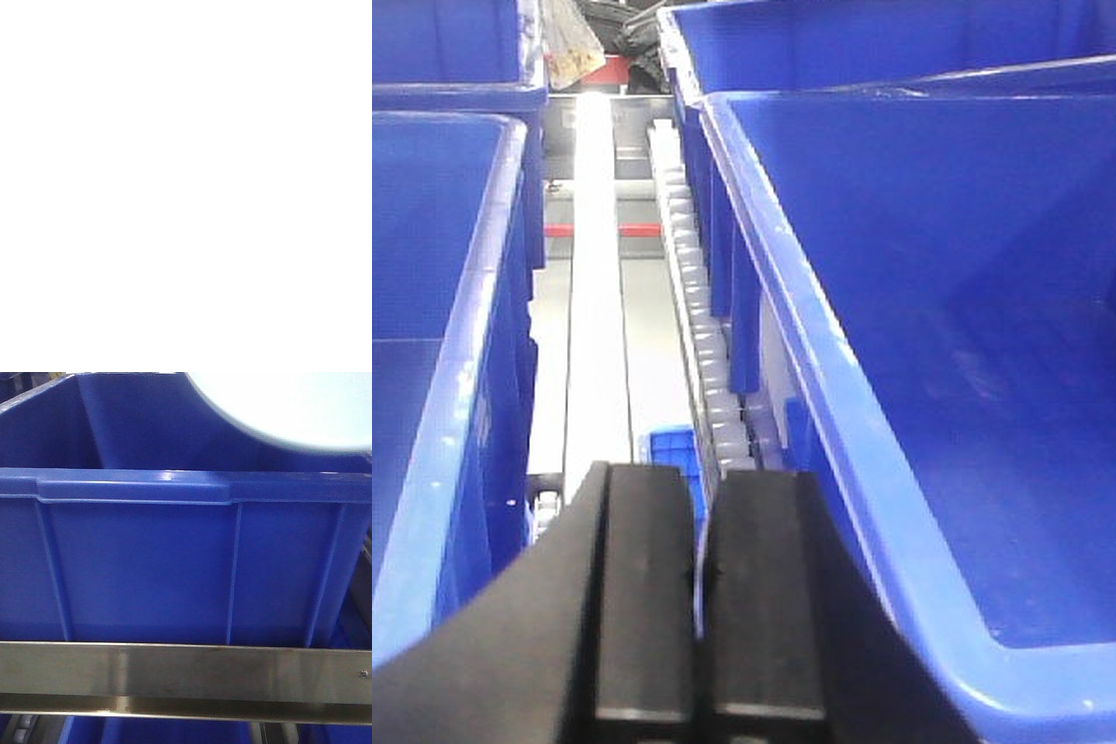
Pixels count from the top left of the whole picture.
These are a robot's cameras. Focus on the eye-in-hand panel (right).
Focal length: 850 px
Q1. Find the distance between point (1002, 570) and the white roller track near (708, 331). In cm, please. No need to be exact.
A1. 30 cm.

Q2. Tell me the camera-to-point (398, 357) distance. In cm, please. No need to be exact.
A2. 58 cm.

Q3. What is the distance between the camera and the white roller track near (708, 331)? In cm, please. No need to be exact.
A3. 67 cm.

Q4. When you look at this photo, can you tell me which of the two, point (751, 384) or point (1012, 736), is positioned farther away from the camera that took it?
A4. Point (751, 384).

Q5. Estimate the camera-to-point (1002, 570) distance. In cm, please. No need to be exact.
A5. 46 cm.

